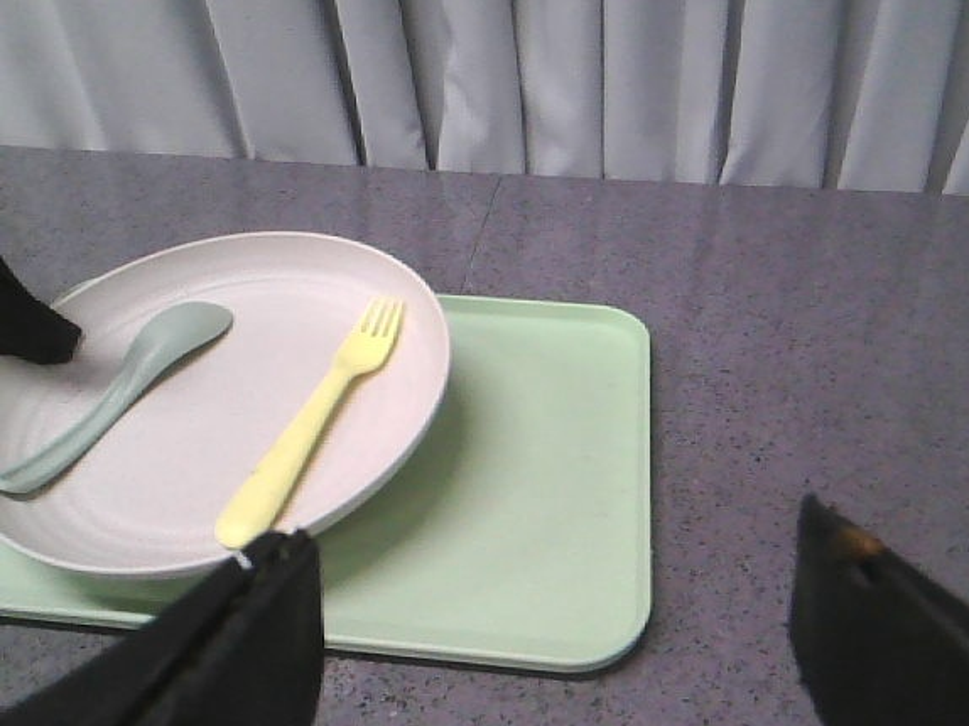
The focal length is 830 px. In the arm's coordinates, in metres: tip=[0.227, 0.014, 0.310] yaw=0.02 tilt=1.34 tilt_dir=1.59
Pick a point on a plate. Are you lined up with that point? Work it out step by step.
Plate: at (132, 512)
Spot straight below the gripper: below the picture
Gap right in the picture ≈ -0.199 m
Gap up in the picture ≈ 0.211 m
Picture right, in the arm's axes = (cos(yaw), sin(yaw)) = (cos(0.02), sin(0.02)) = (1.000, 0.020)
Picture up, in the arm's axes = (-sin(yaw), cos(yaw)) = (-0.020, 1.000)
Move = gap right * picture right + gap up * picture up = -0.199 * (1.000, 0.020) + 0.211 * (-0.020, 1.000) = (-0.203, 0.207) m
New position = tip + move = (0.227, 0.014) + (-0.203, 0.207) = (0.024, 0.221) m
Length of the move = sqrt((-0.203)^2 + 0.207^2) = 0.290 m
Lined up (within 0.02 m)? 0.290 >= 0.02, so no
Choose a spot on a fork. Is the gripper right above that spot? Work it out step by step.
Fork: at (260, 498)
Spot straight below the gripper: below the picture
Gap right in the picture ≈ -0.138 m
Gap up in the picture ≈ 0.213 m
Picture right, in the arm's axes = (cos(yaw), sin(yaw)) = (cos(0.02), sin(0.02)) = (1.000, 0.020)
Picture up, in the arm's axes = (-sin(yaw), cos(yaw)) = (-0.020, 1.000)
Move = gap right * picture right + gap up * picture up = -0.138 * (1.000, 0.020) + 0.213 * (-0.020, 1.000) = (-0.142, 0.210) m
New position = tip + move = (0.227, 0.014) + (-0.142, 0.210) = (0.085, 0.224) m
Length of the move = sqrt((-0.142)^2 + 0.210^2) = 0.254 m
Lined up (within 0.02 m)? 0.254 >= 0.02, so no
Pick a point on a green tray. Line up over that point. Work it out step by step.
Green tray: at (500, 552)
Spot straight below the gripper: below the picture
Gap right in the picture ≈ -0.025 m
Gap up in the picture ≈ 0.189 m
Picture right, in the arm's axes = (cos(yaw), sin(yaw)) = (cos(0.02), sin(0.02)) = (1.000, 0.020)
Picture up, in the arm's axes = (-sin(yaw), cos(yaw)) = (-0.020, 1.000)
Move = gap right * picture right + gap up * picture up = -0.025 * (1.000, 0.020) + 0.189 * (-0.020, 1.000) = (-0.029, 0.189) m
New position = tip + move = (0.227, 0.014) + (-0.029, 0.189) = (0.198, 0.203) m
Length of the move = sqrt((-0.029)^2 + 0.189^2) = 0.191 m
Lined up before the move (within 0.02 m)? 0.191 >= 0.02, so no
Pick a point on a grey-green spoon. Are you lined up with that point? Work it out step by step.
Grey-green spoon: at (186, 326)
Spot straight below the gripper: below the picture
Gap right in the picture ≈ -0.208 m
Gap up in the picture ≈ 0.333 m
Picture right, in the arm's axes = (cos(yaw), sin(yaw)) = (cos(0.02), sin(0.02)) = (1.000, 0.020)
Picture up, in the arm's axes = (-sin(yaw), cos(yaw)) = (-0.020, 1.000)
Move = gap right * picture right + gap up * picture up = -0.208 * (1.000, 0.020) + 0.333 * (-0.020, 1.000) = (-0.215, 0.329) m
New position = tip + move = (0.227, 0.014) + (-0.215, 0.329) = (0.012, 0.343) m
Length of the move = sqrt((-0.215)^2 + 0.329^2) = 0.393 m
Lined up (within 0.02 m)? 0.393 >= 0.02, so no
